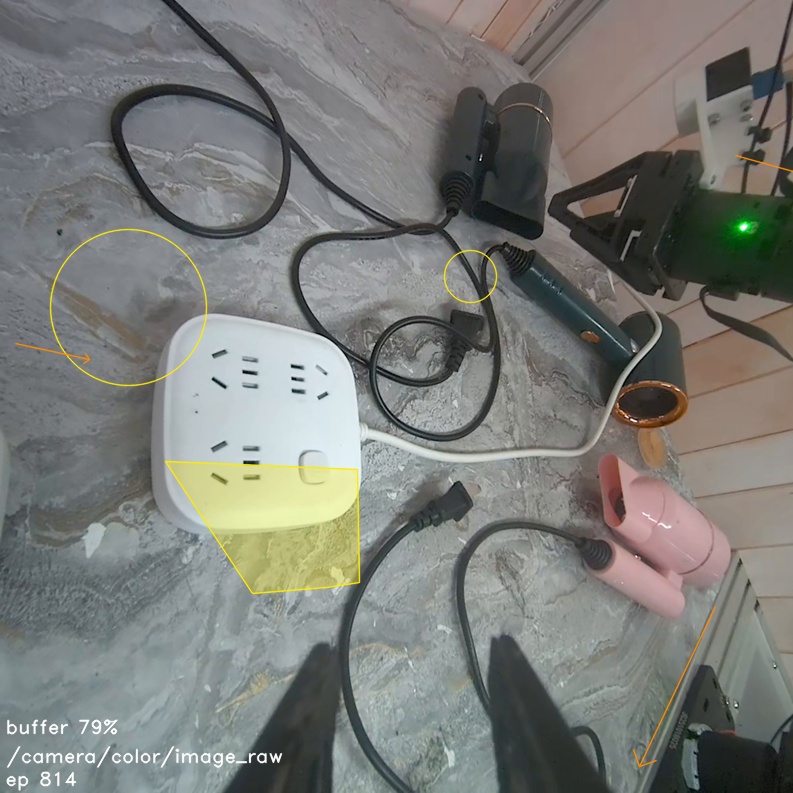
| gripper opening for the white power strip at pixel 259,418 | 4 in |
